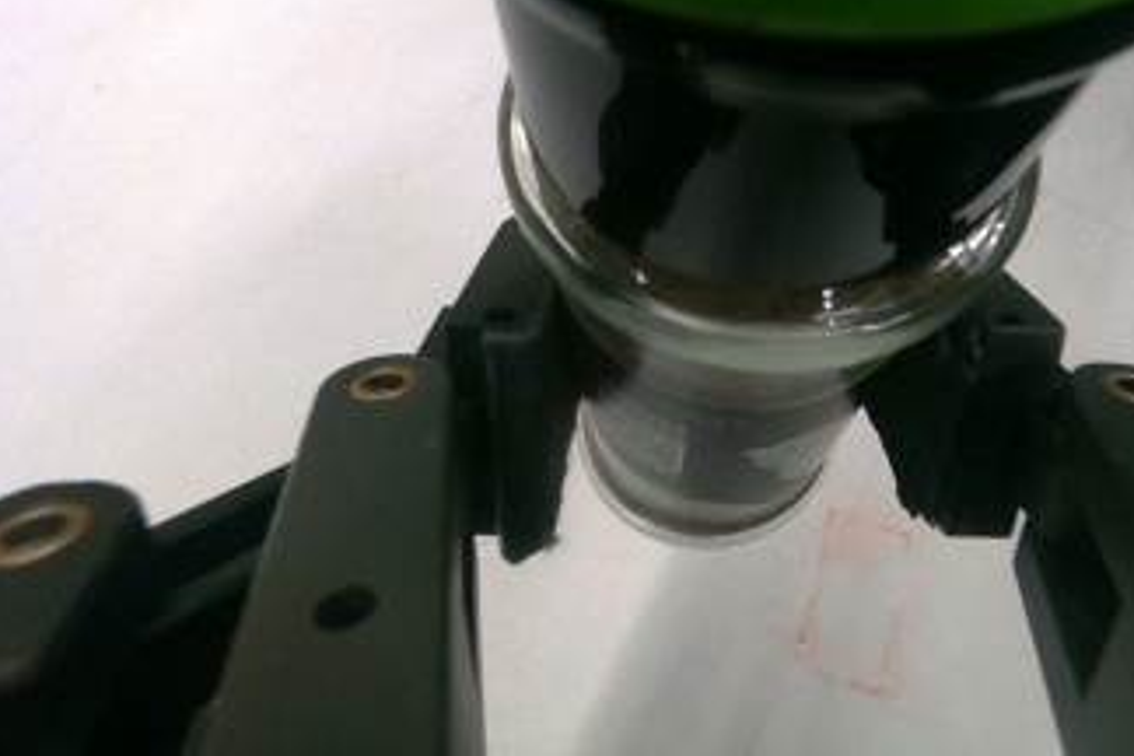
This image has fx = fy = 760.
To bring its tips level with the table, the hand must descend 5 in.
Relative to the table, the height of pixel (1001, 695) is 0 in.
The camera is 8 in above the table.
